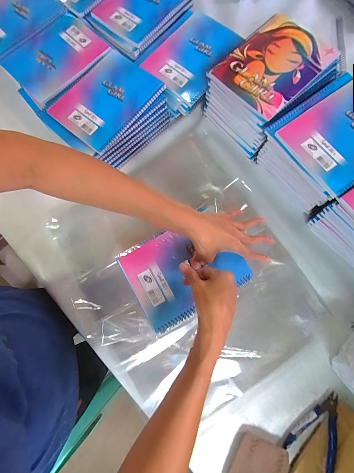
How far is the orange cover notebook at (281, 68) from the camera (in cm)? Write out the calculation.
Opposite edges: (238, 98), (311, 33)
Actual size: about 18.2 cm
Size in the image = sqrt((311 - 238)^2 + (98 - 33)^2) = 98 px
Focal length: about 220 px
Depth = focal length * actual size / size in the image = 220 * 18.2 / 98 = 40.9 cm
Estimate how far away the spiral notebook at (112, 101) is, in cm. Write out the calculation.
Opposite edges: (71, 132), (142, 68)
Actual size: about 19.4 cm
Size in the image = sqrt((142 - 71)^2 + (132 - 68)^2) = 96 px
Depth = focal length * actual size / size in the image = 220 * 19.4 / 96 = 44.5 cm
